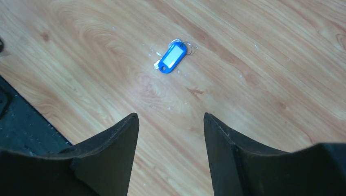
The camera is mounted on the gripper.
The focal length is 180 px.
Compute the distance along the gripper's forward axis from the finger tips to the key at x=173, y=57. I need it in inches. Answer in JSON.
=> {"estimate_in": 4.5}
